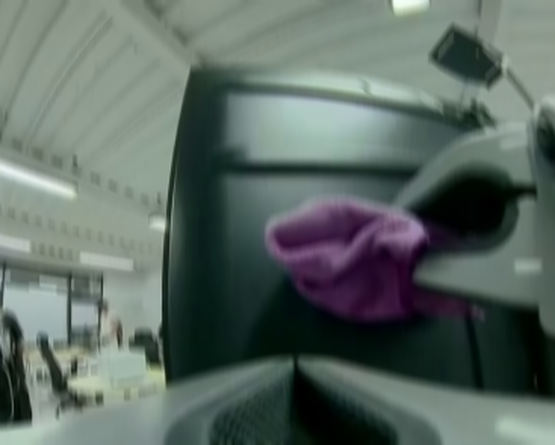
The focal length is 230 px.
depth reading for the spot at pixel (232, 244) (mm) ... 193
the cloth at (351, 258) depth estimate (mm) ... 135
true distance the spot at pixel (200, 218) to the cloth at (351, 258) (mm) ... 136
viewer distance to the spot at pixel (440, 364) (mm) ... 161
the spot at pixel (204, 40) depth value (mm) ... 1227
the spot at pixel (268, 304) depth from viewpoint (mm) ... 175
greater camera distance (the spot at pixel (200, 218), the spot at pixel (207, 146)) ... spot at pixel (207, 146)
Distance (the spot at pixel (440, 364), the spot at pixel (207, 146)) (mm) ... 323
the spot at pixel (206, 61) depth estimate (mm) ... 1371
